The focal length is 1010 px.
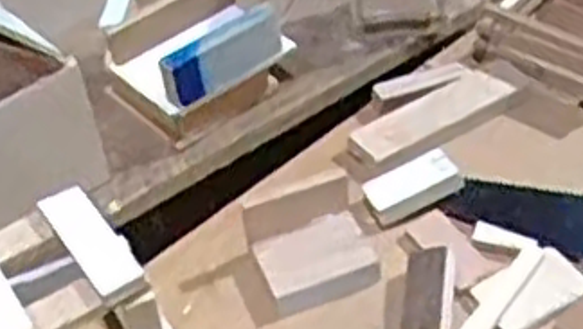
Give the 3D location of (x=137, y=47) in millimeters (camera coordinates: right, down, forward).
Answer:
(-118, -89, 781)

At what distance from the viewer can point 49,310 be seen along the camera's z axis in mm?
574

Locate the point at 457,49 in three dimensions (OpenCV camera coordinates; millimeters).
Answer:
(134, -93, 815)

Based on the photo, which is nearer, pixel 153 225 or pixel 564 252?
pixel 564 252

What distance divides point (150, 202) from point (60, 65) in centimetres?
13.0

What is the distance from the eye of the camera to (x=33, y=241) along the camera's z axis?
62.0 cm

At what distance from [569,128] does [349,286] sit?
236mm

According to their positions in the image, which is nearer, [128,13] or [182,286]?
[182,286]

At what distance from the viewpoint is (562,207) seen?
0.681m

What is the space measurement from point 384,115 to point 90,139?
0.698 feet

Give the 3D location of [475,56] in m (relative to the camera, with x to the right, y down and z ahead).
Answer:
(0.148, -0.087, 0.811)

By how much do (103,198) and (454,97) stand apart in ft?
0.900

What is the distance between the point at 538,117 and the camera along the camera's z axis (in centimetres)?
78.2

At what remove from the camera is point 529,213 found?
680mm

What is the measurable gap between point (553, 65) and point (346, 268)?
0.811ft

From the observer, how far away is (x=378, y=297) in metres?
0.648

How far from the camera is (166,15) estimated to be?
2.602ft

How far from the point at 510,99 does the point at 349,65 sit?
13.0cm

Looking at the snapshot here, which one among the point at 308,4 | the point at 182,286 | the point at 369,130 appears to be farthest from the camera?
the point at 308,4

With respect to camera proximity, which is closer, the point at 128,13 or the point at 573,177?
the point at 573,177

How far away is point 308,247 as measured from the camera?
661 millimetres

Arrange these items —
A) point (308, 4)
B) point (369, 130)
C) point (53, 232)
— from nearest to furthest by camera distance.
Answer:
point (53, 232) → point (369, 130) → point (308, 4)

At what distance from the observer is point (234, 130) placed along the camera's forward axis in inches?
30.34
